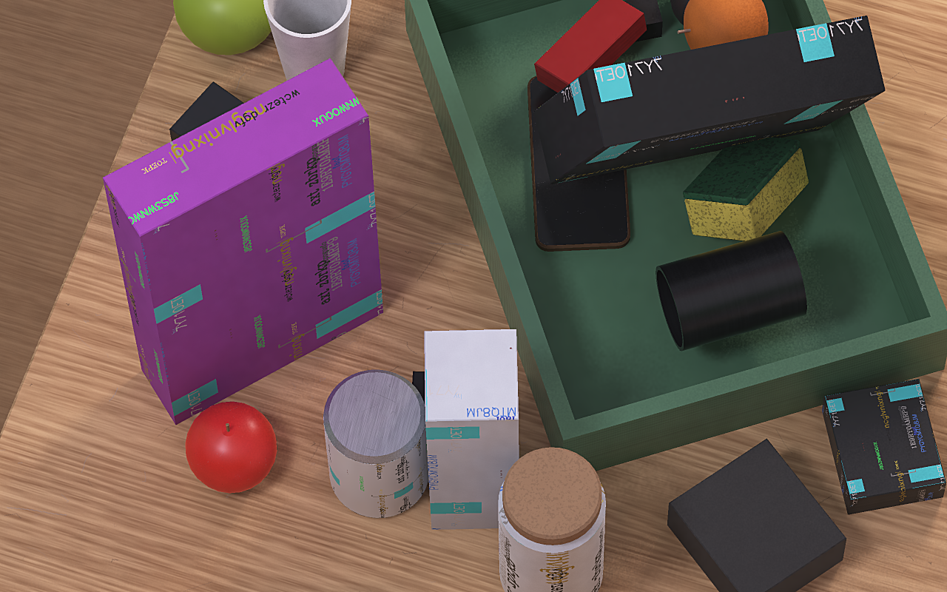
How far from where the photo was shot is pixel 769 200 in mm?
3127

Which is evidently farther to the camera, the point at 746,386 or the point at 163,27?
the point at 163,27

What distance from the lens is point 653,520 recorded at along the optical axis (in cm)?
308.7

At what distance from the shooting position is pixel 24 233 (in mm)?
4176

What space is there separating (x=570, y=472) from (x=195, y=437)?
0.982 ft

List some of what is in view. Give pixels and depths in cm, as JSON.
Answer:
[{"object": "box", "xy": [883, 446], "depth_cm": 307.9}, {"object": "mug", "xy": [731, 291], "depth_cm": 306.1}]

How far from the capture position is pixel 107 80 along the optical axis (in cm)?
425.0

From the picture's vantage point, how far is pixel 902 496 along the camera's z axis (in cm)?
307.3

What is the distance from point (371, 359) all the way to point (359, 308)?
4.2cm

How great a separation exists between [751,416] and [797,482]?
0.249 ft

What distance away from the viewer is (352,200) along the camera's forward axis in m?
2.973

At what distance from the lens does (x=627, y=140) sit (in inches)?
117.94

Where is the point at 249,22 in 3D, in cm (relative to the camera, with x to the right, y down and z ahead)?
(-17.1, -20.9, 320.6)

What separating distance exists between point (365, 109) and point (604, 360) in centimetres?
28.3

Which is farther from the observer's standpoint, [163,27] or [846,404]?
[163,27]

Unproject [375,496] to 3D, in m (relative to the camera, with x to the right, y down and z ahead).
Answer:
(-0.071, 0.146, 3.049)

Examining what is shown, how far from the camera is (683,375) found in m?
3.134

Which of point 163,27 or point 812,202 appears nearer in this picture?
point 812,202
